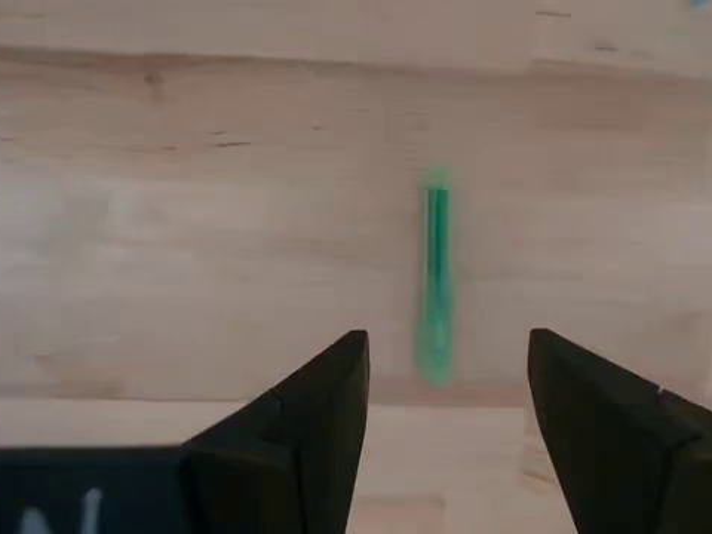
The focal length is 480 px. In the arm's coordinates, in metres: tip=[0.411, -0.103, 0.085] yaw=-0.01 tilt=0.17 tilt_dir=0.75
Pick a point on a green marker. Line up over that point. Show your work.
Green marker: pixel (435, 282)
Spot straight below the gripper: (407, 267)
Error right in the picture ≈ 0.012 m
Error up in the picture ≈ -0.006 m
Picture right, in the arm's axes = (cos(yaw), sin(yaw)) = (cos(-0.01), sin(-0.01)) = (1.000, -0.010)
Picture up, in the arm's axes = (-sin(yaw), cos(yaw)) = (0.010, 1.000)
Move = error right · picture right + error up · picture up = 0.012 · (1.000, -0.010) + (-0.006) · (0.010, 1.000) = (0.012, -0.006) m
Goal = tip + move = (0.411, -0.103) + (0.012, -0.006) = (0.423, -0.109) m
Length of the move = √(0.012² + (-0.006)²) = 0.013 m
Lined up before the move (within 0.02 m)? 0.013 < 0.02, so yes
